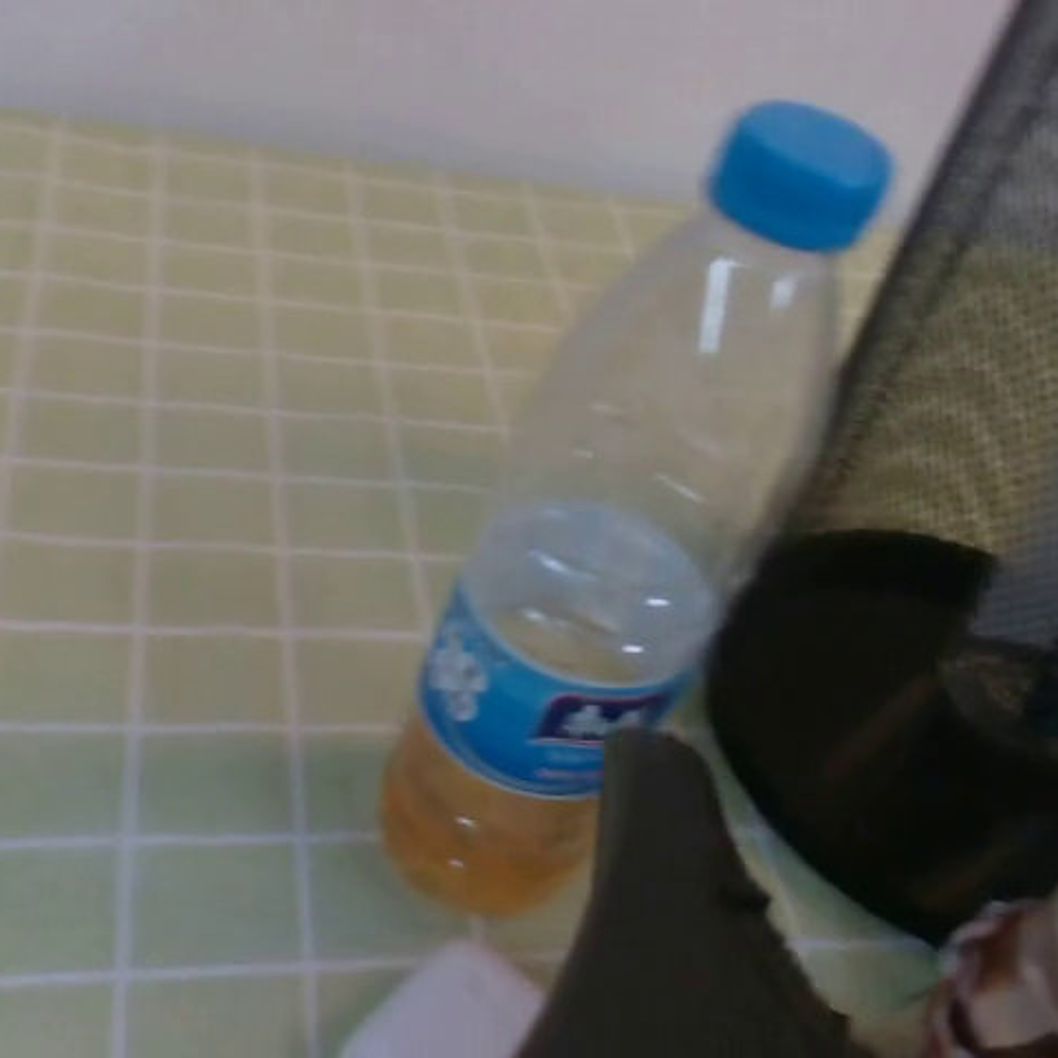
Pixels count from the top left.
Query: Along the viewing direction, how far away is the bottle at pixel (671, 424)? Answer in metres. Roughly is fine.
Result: 0.27
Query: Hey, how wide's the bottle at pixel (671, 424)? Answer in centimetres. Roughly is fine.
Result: 6
